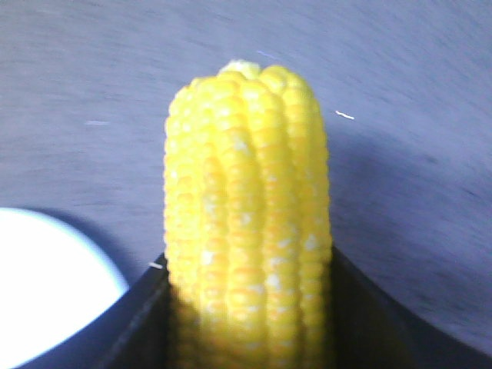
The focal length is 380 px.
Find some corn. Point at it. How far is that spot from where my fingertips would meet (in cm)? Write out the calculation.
Where the fingertips would meet: pixel (253, 279), depth ≈ 11.7 cm
Corn: pixel (248, 238), depth ≈ 8.6 cm
Ahead = object depth − fingertip depth = 8.6 − 11.7 = -3.1 cm
Right of the fingertips ≈ -0.2 cm
Down from the fingertips ≈ -1.8 cm
Straight-line distance = √(ahead² + right² + down²) = √((-3.1)² + (-0.2)² + (-1.8)²) = 3.6 cm
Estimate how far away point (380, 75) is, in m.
0.243
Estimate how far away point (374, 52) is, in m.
0.248
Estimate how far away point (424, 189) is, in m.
0.222
